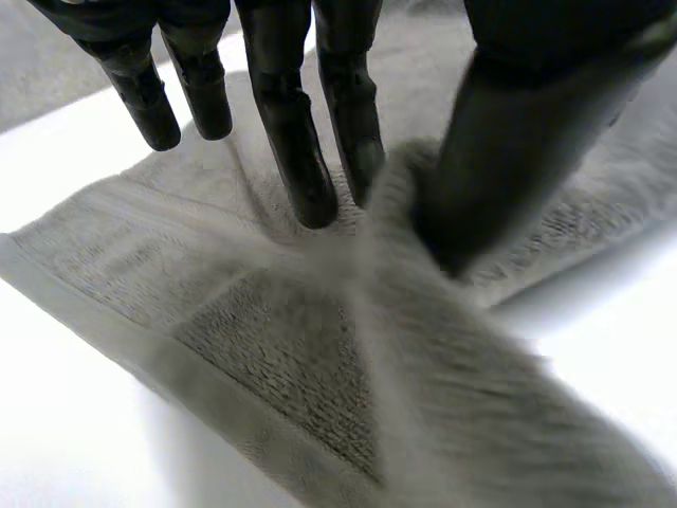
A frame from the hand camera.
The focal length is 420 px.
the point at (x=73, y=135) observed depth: 0.51 m
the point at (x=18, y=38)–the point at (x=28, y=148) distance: 0.16 m
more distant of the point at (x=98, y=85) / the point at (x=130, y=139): the point at (x=98, y=85)
